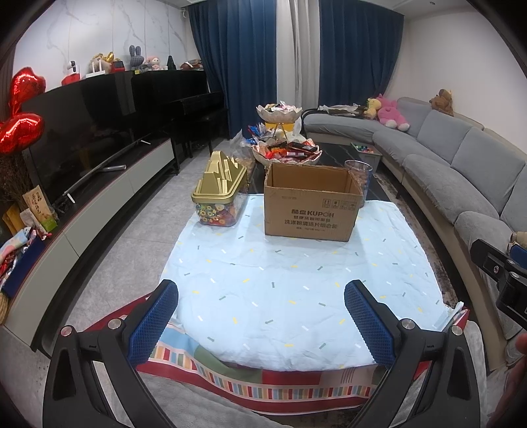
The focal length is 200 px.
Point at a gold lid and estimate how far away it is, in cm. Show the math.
Pixel: (220, 181)
Endpoints: (203, 174), (236, 191)
Apparent size = sqrt((236 - 203)^2 + (191 - 174)^2) = 37 px
Actual size ≈ 10.4 cm
Depth = focal length * actual size / apparent size = 200 * 10.4 / 37 = 56.2 cm
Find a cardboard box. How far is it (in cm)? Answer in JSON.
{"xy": [315, 202], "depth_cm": 45.9}
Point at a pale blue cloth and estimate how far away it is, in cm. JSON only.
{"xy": [260, 301], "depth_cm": 40.0}
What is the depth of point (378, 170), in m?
1.818
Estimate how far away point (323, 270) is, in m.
0.453
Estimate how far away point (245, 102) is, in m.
2.430
